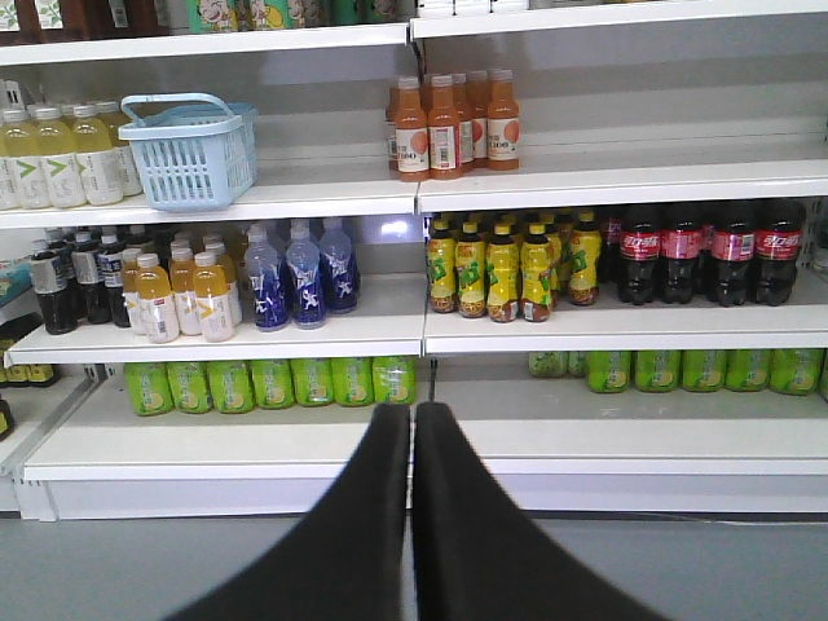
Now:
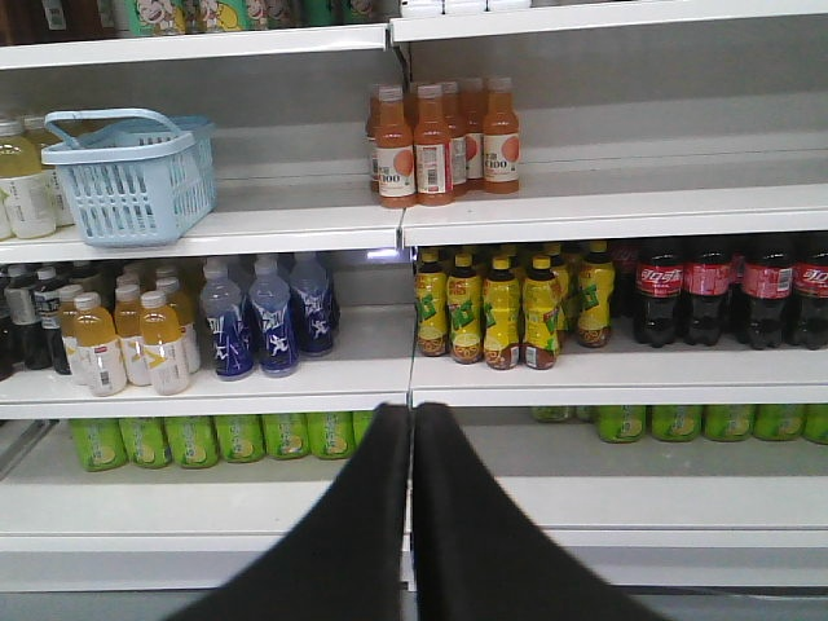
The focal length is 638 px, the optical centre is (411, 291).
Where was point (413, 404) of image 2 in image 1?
[426, 350]
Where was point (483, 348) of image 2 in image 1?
[486, 305]
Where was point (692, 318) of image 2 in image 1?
[668, 280]
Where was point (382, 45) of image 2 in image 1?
[403, 41]
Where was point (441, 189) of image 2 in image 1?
[452, 165]
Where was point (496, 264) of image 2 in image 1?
[498, 230]
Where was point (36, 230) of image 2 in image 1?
[107, 198]
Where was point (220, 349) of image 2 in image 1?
[260, 304]
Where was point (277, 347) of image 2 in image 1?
[309, 302]
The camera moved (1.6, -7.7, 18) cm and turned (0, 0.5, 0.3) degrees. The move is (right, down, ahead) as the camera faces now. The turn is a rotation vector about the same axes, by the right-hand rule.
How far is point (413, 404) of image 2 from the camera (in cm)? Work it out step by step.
Same point in image 1: (426, 350)
Lens distortion: small
With the camera's turn undone = (426, 350) rotated by (0, -0.5, -0.3) degrees = (421, 350)
Parallax in y = 350 - 404 = -54 px
Pixels from centre = 350 - 291 = 59 px
Depth = (focal length * move down - pixels from centre * move ahead) / parallax = (638 * (-7.7) - 59 * 18) / (-54) = (-4912.6 - 1062) / (-54) = -5974.6 / (-54) = 110.6 cm
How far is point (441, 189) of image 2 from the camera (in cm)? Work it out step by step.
Same point in image 1: (452, 165)
Lens distortion: small
With the camera's turn undone = (452, 165) rotated by (0, -0.5, -0.3) degrees = (446, 165)
Parallax in y = 165 - 189 = -24 px
Pixels from centre = 165 - 291 = -126 px
Depth = (focal length * move down - pixels from centre * move ahead) / parallax = (638 * (-7.7) - (-126) * 18) / (-24) = (-4912.6 - (-2268)) / (-24) = -2644.6 / (-24) = 110.2 cm
